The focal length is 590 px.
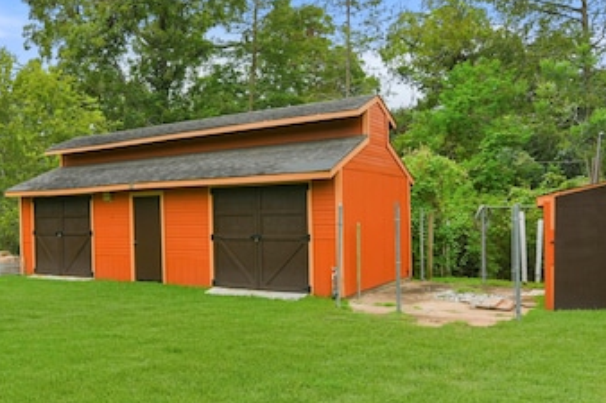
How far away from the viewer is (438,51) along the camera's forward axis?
22326 millimetres

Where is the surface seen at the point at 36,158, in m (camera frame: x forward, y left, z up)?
(15.26, 7.33, 1.20)

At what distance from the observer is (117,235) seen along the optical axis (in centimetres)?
1140

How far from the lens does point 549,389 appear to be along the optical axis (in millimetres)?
4486

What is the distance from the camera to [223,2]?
24.6m

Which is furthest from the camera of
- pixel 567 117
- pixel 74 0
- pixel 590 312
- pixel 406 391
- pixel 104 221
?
pixel 74 0

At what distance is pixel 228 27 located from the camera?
24.6 meters

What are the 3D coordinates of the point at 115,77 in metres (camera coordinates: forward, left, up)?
(23.75, 7.86, 5.19)

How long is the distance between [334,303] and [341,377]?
392 cm

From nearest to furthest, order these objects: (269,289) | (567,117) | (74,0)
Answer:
(269,289) → (567,117) → (74,0)

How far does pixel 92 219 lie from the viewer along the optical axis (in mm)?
11741

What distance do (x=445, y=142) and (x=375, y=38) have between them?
623 cm

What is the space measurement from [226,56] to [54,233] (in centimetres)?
1439

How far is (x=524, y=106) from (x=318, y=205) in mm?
12943

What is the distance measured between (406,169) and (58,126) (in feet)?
32.4

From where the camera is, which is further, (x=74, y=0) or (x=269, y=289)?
(x=74, y=0)

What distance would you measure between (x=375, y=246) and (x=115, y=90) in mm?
16447

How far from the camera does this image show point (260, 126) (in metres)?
11.4

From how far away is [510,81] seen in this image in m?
19.1

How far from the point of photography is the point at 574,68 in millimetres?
16986

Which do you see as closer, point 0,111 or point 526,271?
point 526,271

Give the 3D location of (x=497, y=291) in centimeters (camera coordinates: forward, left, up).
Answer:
(1006, -307, -146)

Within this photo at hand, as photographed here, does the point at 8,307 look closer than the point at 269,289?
Yes
